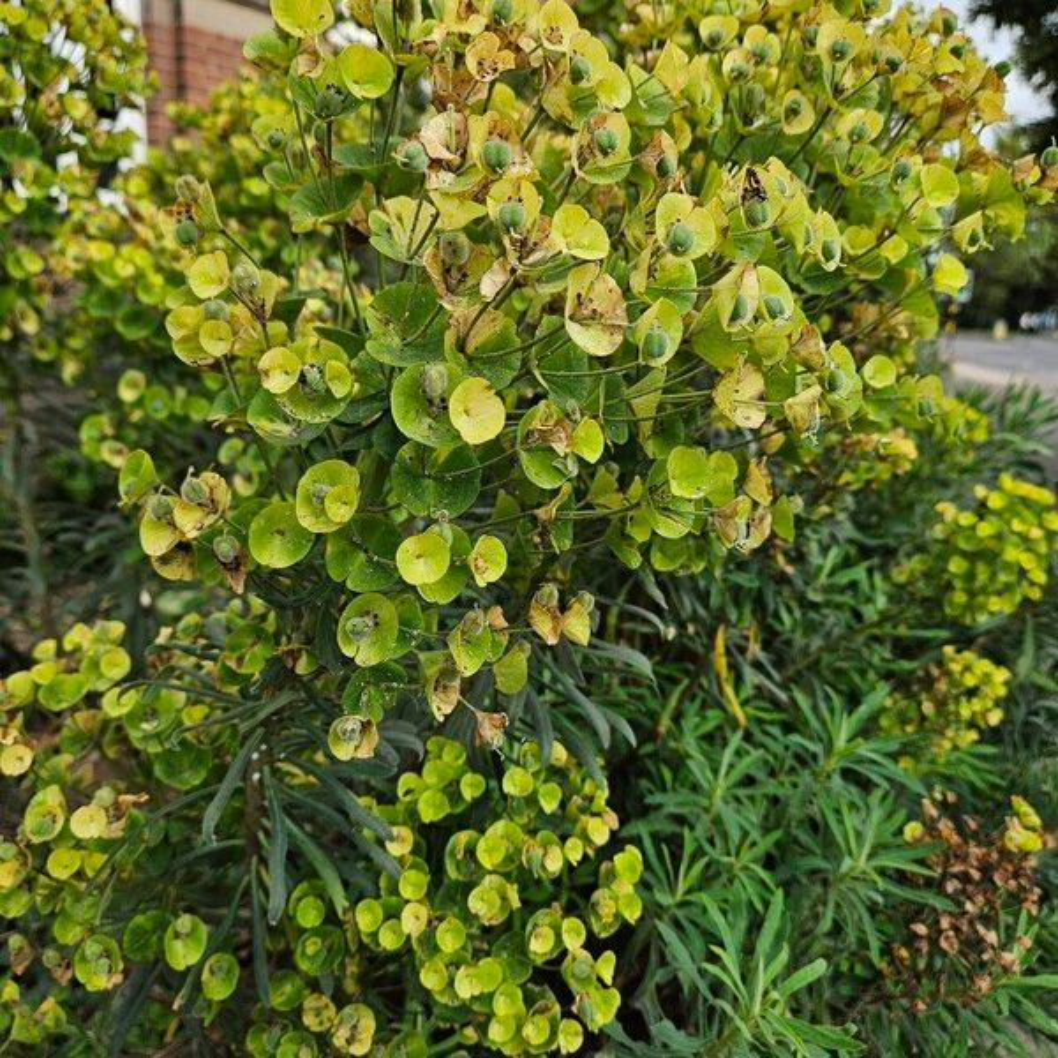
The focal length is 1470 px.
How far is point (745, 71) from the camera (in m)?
0.892
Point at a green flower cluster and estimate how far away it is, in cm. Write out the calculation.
Pixel: (503, 896)
Endpoints: (457, 745), (542, 1051)
Apparent span = sqrt((542 - 457)^2 + (1051 - 745)^2) = 318 px
Physical span: about 20.0 cm
Distance from the camera = focal length * physical span / apparent span = 1470 * 20.0 / 318 = 92.5 cm
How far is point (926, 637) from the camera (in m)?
1.211
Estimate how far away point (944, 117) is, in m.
0.917
